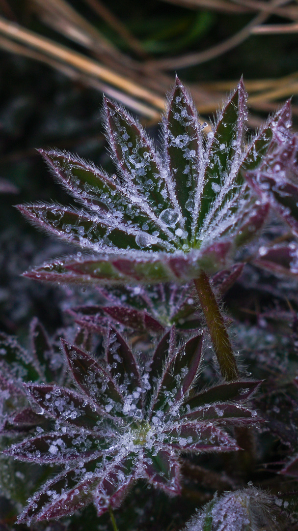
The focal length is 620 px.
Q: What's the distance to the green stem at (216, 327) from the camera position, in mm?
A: 94
